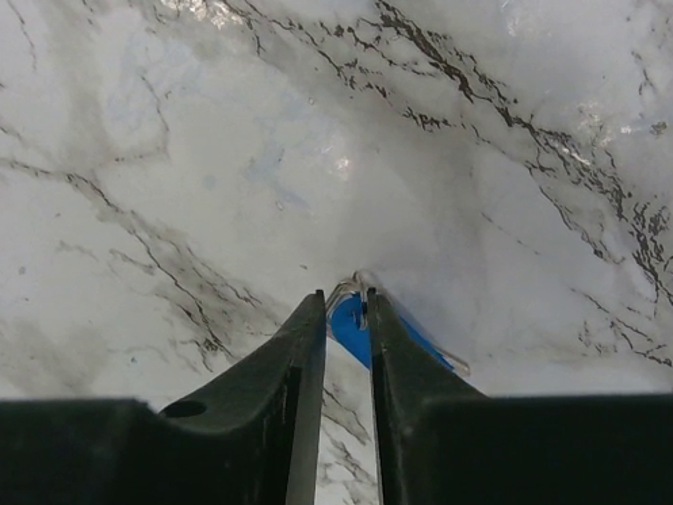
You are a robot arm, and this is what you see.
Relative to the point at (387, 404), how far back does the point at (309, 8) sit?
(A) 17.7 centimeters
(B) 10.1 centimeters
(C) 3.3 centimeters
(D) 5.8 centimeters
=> (D) 5.8 centimeters
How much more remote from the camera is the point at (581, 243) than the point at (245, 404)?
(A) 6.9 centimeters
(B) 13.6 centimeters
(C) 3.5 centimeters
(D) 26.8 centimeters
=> (A) 6.9 centimeters
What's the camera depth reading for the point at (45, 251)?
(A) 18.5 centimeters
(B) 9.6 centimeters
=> (A) 18.5 centimeters
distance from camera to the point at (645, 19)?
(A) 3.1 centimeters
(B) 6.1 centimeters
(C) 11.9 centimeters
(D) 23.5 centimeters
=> (C) 11.9 centimeters
